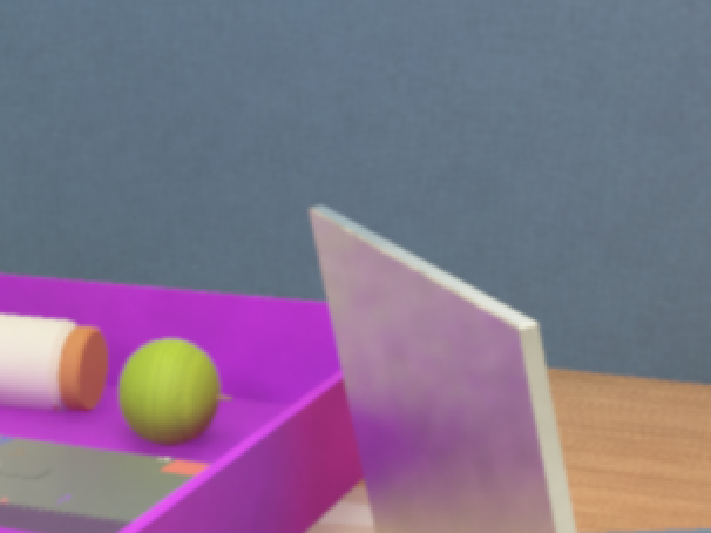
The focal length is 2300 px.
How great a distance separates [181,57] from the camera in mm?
1802

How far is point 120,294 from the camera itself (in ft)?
5.24

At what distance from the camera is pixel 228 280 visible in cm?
181.8

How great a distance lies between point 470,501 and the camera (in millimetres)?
1035

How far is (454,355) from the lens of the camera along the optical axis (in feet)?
3.28

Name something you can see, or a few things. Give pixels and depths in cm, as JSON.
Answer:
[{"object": "jar", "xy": [3, 360], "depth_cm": 150.2}, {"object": "book", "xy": [36, 487], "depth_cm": 129.0}]

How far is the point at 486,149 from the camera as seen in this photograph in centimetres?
173.6

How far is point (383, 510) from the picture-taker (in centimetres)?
120.3

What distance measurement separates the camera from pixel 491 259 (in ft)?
5.74
